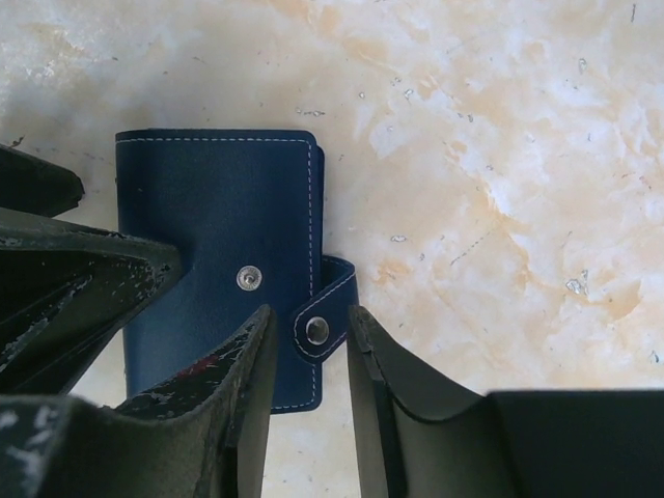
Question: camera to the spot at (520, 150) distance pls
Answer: Maybe 19.2cm.

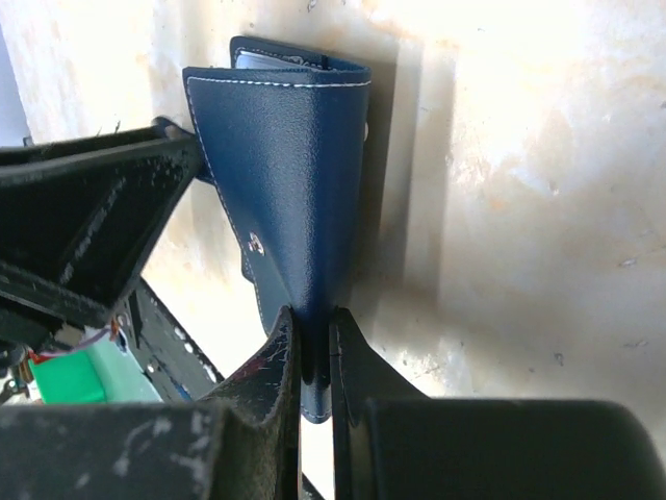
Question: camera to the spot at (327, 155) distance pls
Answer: Maybe 10.9cm.

